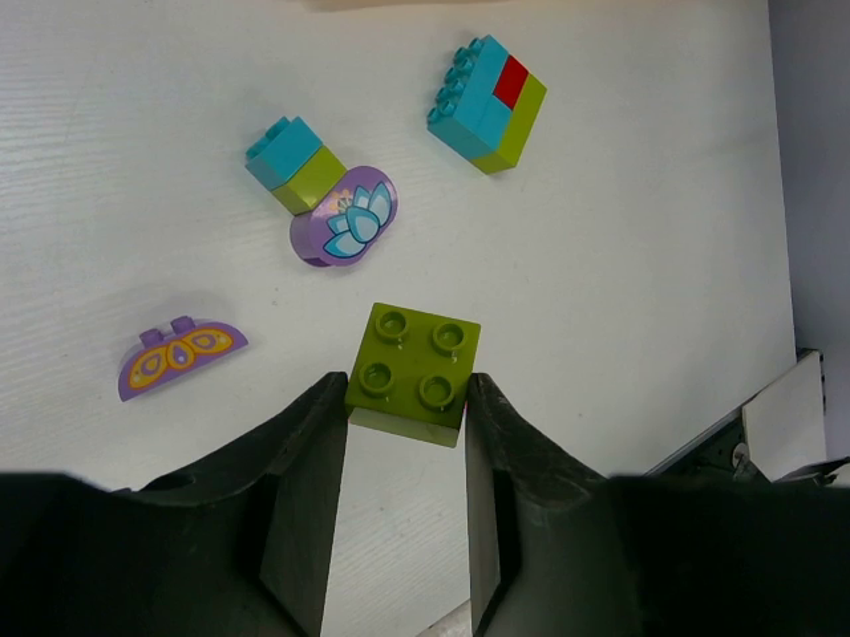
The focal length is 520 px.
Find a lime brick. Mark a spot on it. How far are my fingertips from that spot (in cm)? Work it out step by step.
Where the fingertips would meet: pixel (400, 385), depth ≈ 14.9 cm
Lime brick: pixel (415, 361), depth ≈ 13.8 cm
Ahead = object depth - fingertip depth = 13.8 - 14.9 = -1.1 cm
Right of the fingertips ≈ 0.4 cm
Down from the fingertips ≈ -0.8 cm
Total distance = √(ahead² + right² + down²) = √((-1.1)² + 0.4² + (-0.8)²) = 1.4 cm
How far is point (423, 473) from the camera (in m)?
0.364
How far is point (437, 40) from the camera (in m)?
0.344
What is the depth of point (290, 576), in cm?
8.6
